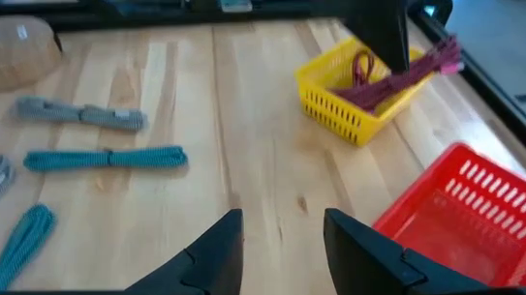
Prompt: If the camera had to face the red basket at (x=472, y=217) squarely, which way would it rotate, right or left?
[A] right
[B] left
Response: [A]

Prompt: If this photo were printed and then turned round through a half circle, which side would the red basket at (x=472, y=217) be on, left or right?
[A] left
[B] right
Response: [A]

